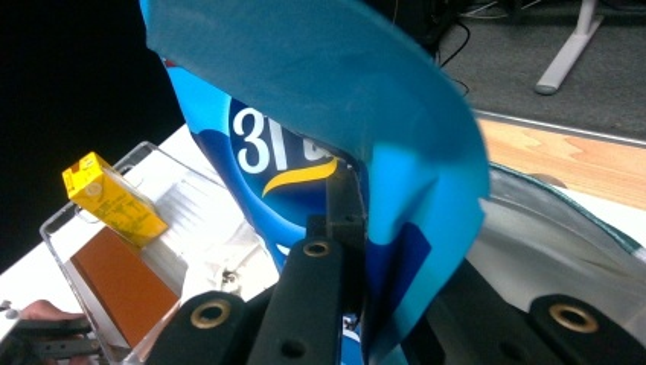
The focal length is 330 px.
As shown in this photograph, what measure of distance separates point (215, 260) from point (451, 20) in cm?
180.3

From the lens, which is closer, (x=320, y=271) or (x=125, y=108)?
(x=320, y=271)

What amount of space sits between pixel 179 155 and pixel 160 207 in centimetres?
11.3

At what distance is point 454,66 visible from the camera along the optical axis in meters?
1.496

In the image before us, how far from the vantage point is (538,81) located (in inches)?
47.52

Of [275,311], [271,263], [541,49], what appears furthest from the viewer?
[541,49]

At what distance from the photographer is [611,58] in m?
1.210

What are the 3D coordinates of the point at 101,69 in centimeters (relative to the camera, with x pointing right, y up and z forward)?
(-69.4, 35.5, 103.2)

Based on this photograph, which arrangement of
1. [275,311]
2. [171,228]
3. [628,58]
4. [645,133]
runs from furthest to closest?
[628,58] → [645,133] → [171,228] → [275,311]

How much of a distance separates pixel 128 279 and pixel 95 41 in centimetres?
99.5

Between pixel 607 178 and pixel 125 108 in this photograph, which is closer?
pixel 607 178

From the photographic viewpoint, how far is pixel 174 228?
1.383 ft

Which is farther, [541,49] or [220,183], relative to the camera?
[541,49]

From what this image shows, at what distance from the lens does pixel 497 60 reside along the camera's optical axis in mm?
1425

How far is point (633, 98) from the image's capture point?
41.97 inches

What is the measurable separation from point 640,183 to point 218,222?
42.4 cm

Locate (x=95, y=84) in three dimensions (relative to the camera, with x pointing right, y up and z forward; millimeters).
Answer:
(-718, 309, 1039)

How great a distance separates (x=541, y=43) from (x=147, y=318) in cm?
171.0

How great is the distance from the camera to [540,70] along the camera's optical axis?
1.291 meters

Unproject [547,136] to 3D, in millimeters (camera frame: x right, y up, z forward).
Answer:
(243, 49, 354)

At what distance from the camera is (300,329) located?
0.168 feet

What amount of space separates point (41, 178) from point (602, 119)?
1.809 metres

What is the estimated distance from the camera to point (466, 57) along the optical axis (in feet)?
4.951
